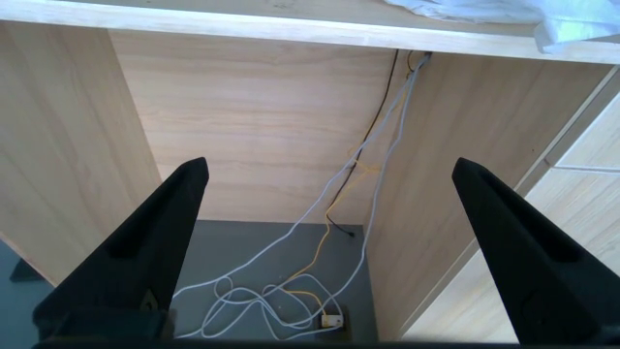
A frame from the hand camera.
pixel (554, 160) further from lens than pixel (345, 301)
[A] No [B] Yes
=> [A] No
Ranking pixel (128, 76) and pixel (298, 238) by distance from the camera, which comes out farther?
[A] pixel (298, 238) [B] pixel (128, 76)
=> [A] pixel (298, 238)
How far off is pixel (360, 274) from whoever took this picture?
[A] 73.7cm [B] 46.3cm [C] 117.3cm
=> [C] 117.3cm
